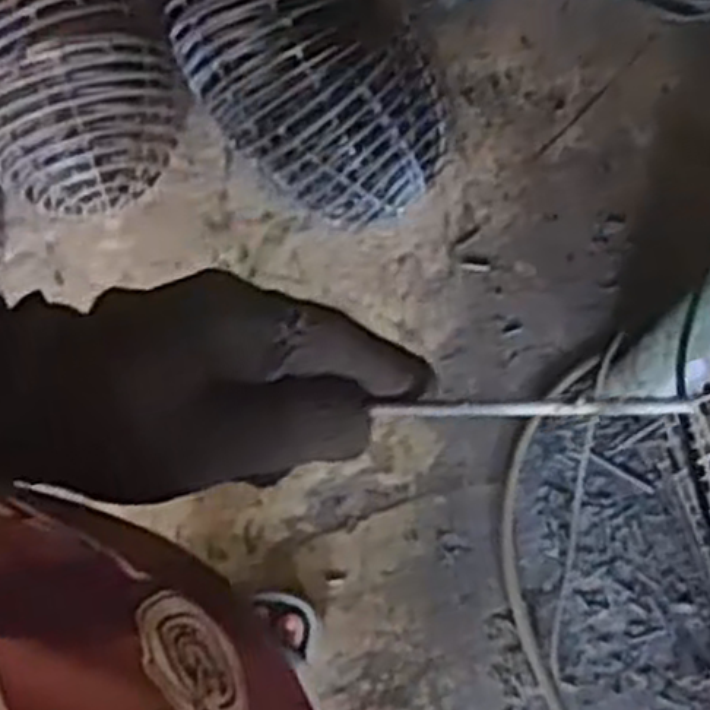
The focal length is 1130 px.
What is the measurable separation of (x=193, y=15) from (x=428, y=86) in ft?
0.948

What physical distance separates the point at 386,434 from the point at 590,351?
25.6 cm

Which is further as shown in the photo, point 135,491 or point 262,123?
point 262,123

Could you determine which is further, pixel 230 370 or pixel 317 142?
pixel 317 142

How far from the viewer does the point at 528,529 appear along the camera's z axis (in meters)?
1.276

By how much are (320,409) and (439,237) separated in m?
0.981

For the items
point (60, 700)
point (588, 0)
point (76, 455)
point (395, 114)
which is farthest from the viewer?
point (588, 0)

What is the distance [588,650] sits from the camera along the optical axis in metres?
1.237

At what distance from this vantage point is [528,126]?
54.93 inches

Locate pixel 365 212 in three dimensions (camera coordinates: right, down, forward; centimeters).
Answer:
(1.3, -16.6, 131.5)

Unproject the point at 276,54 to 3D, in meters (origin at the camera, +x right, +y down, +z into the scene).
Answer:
(-0.087, -0.334, 1.249)

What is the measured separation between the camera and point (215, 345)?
15.48 inches

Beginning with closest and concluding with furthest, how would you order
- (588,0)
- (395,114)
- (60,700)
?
(60,700) < (395,114) < (588,0)

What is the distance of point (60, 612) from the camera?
0.288m

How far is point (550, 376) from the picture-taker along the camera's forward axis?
1312 mm

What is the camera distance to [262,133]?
4.129ft

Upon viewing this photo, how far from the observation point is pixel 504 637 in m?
1.248

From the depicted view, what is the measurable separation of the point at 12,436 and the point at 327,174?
0.921m

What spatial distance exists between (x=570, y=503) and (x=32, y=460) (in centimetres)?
96.7

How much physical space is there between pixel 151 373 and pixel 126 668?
12.5cm

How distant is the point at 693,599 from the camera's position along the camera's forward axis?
4.050 feet

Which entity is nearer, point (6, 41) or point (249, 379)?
point (249, 379)

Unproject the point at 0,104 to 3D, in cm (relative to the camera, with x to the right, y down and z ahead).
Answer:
(-39.3, -28.0, 127.3)
